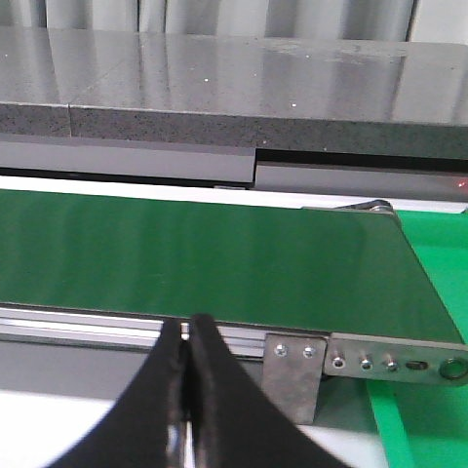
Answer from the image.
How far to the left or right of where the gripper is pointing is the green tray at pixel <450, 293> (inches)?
To line the gripper up with the green tray at pixel <450, 293>, it needs to move 8.8 in to the right.

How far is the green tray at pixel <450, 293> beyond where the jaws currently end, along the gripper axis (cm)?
Moving straight along its axis, the tool tip reaches the level of the green tray at pixel <450, 293> after 27.2 cm.

